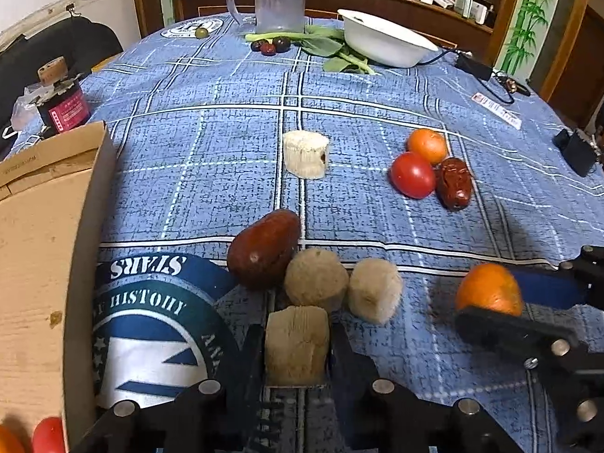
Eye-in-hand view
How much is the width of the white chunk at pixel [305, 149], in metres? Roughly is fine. 0.03
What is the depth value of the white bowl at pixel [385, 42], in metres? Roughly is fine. 0.27
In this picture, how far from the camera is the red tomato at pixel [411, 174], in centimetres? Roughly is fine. 17
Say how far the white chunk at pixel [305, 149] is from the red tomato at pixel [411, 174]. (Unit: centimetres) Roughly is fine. 7
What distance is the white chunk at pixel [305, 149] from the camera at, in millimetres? 173
